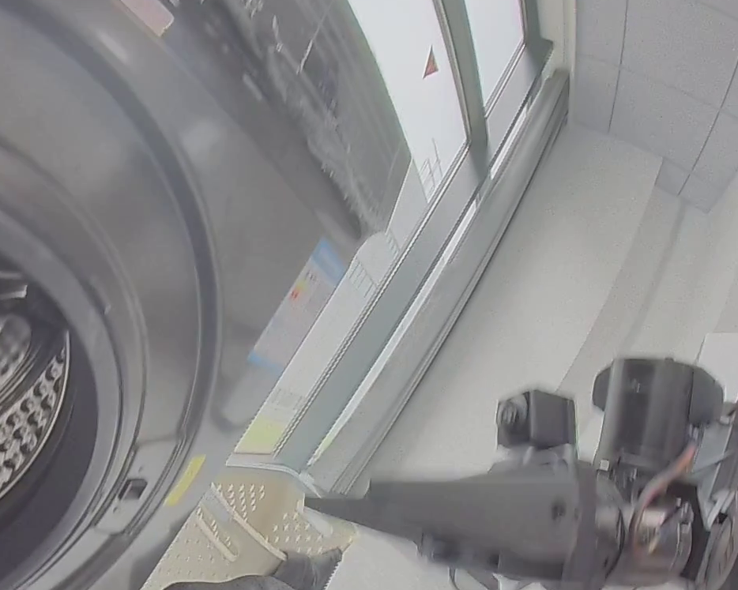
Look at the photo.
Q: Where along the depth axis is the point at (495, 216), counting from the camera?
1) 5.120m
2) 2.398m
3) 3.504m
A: 2)
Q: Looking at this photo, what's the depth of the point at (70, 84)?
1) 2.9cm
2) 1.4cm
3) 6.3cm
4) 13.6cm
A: 4)
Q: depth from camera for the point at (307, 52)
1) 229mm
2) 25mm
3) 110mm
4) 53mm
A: 1)
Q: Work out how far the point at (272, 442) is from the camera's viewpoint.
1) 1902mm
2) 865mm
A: 1)
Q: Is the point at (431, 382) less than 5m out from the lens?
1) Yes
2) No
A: 1)
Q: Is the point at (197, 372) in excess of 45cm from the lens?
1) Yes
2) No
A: 2)
